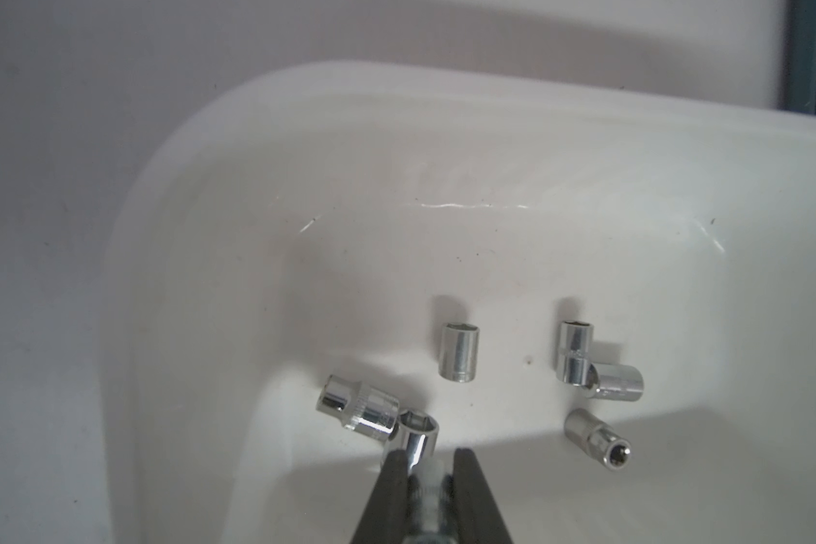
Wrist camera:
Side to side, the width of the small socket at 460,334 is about 0.016 m.
